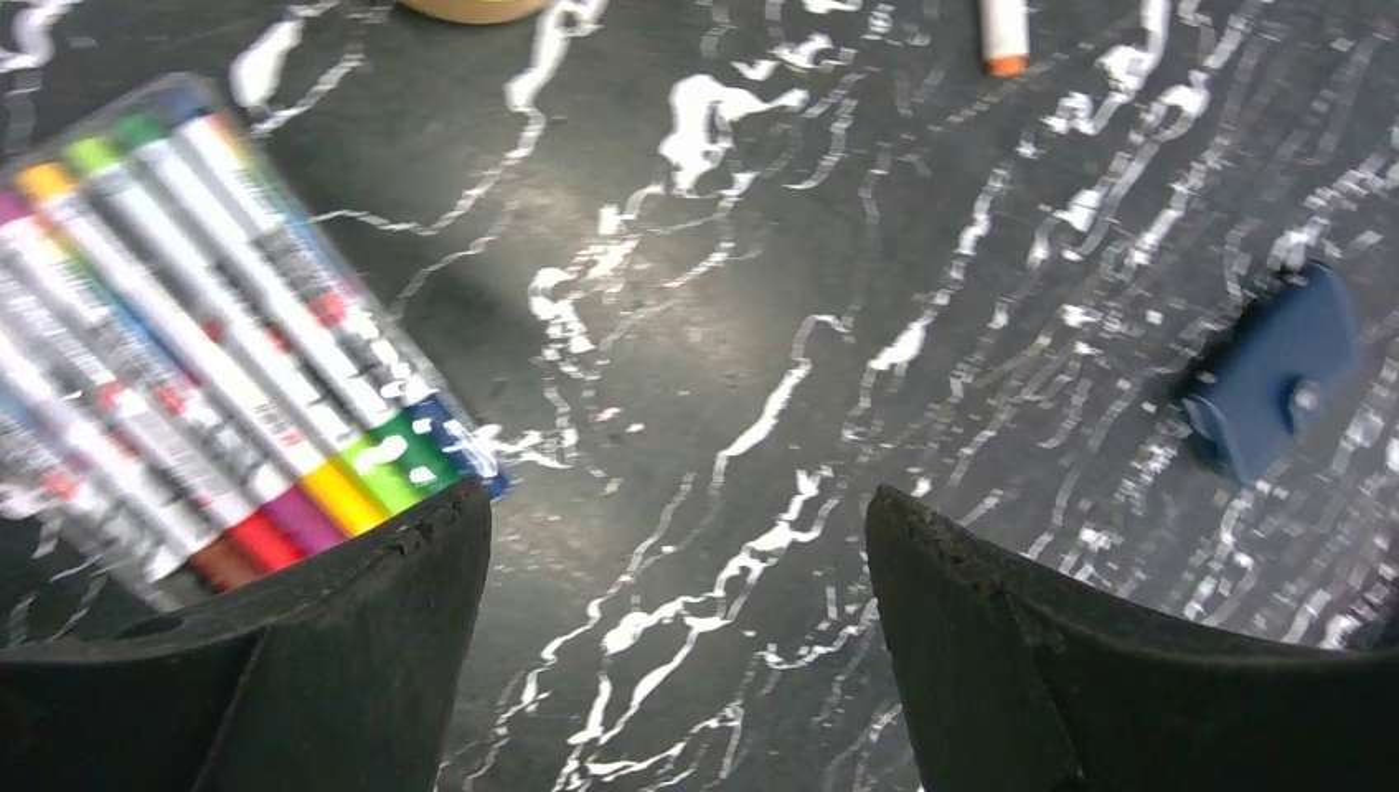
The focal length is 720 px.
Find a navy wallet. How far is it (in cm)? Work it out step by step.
Location: (1256, 400)
Endpoints: (1203, 453), (1348, 297)
Size in the image = sqrt((1348 - 1203)^2 + (453 - 297)^2) = 213 px
Physical size ≈ 11.0 cm
Depth = focal length * physical size / size in the image = 720 * 11.0 / 213 = 37.2 cm
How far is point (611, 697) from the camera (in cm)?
29.1
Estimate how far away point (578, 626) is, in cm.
27.7
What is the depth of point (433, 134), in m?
0.21
